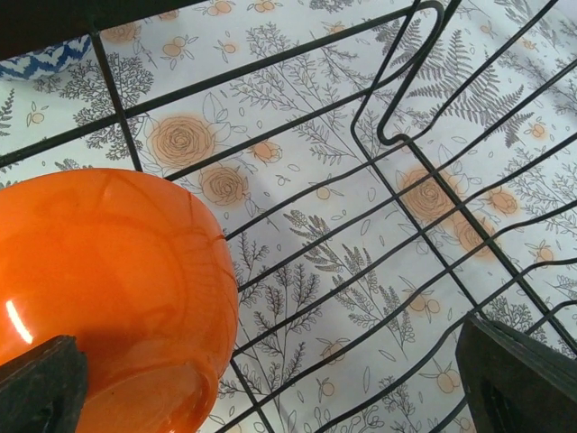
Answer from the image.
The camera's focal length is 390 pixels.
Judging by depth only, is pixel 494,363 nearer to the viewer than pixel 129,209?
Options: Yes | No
Yes
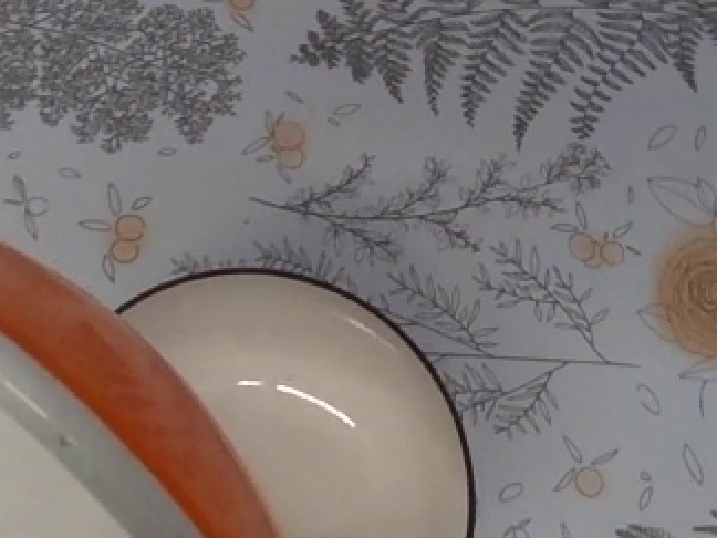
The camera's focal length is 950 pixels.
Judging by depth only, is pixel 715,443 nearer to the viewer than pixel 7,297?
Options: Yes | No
No
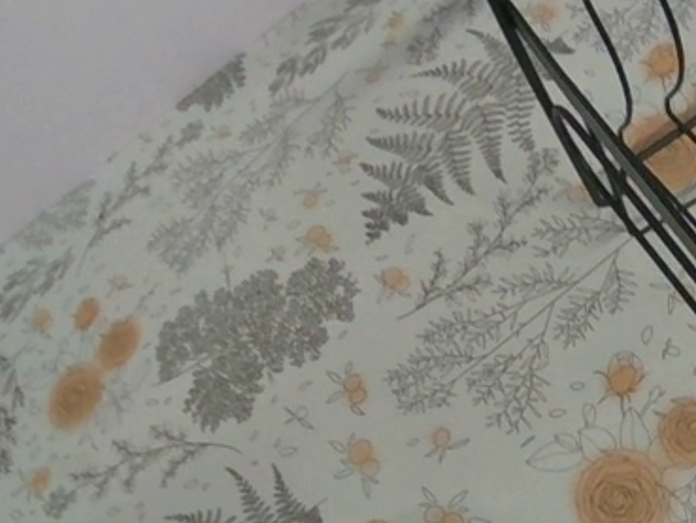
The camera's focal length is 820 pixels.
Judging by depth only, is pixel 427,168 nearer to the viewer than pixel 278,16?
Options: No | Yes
Yes
